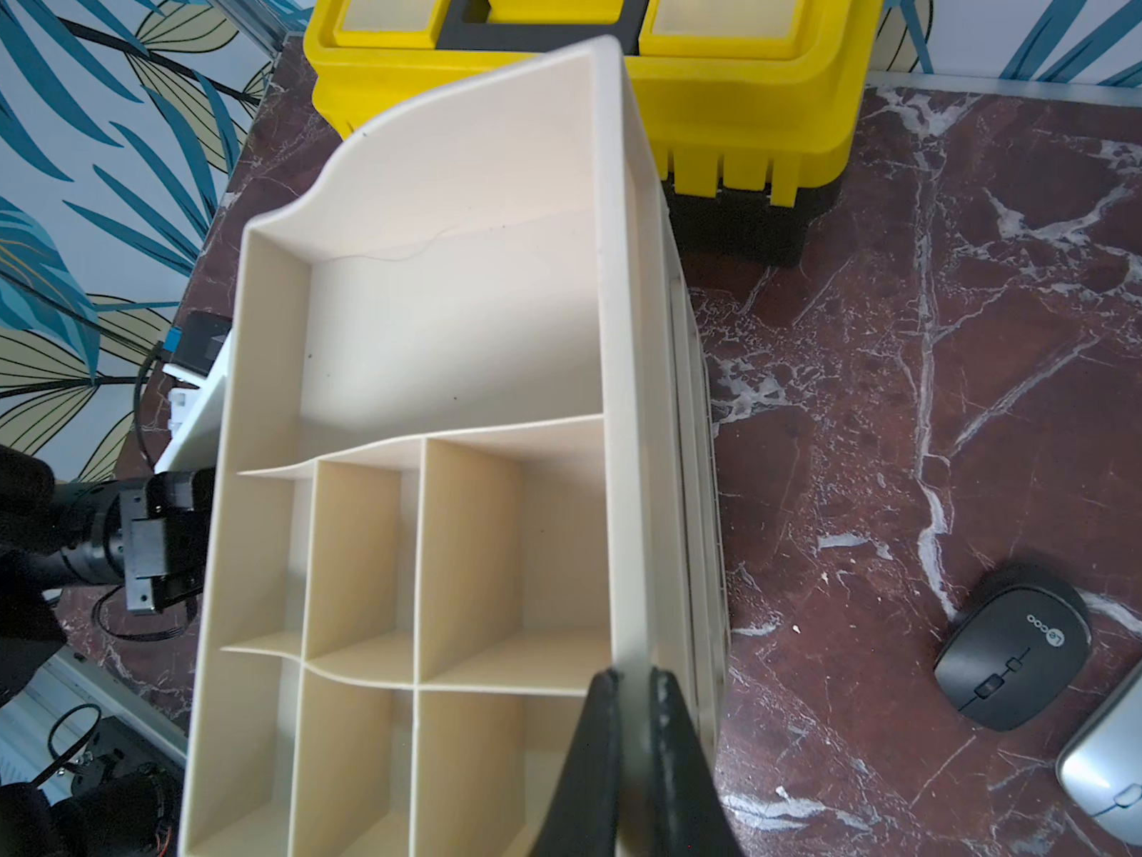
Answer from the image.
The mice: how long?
It's 0.101 meters long.
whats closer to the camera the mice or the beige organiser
The beige organiser is nearer.
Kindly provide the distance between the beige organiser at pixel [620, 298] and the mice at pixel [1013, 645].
I'd say 0.338 meters.
